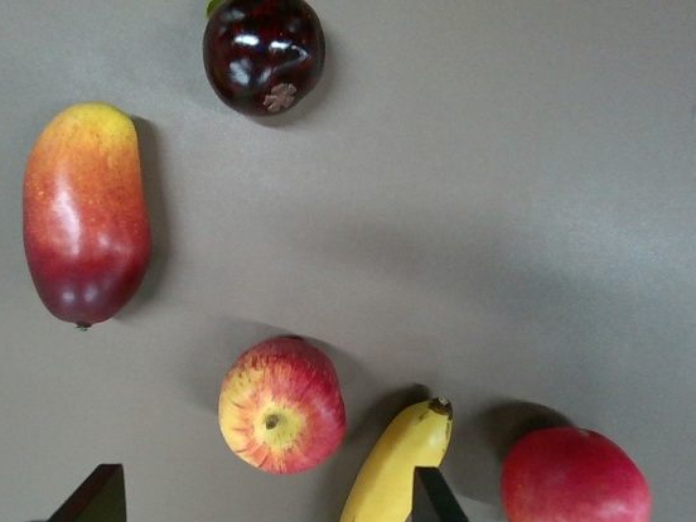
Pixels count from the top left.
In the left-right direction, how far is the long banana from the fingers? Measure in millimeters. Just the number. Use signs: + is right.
79

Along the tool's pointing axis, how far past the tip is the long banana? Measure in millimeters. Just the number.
125

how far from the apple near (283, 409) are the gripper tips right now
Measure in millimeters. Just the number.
97

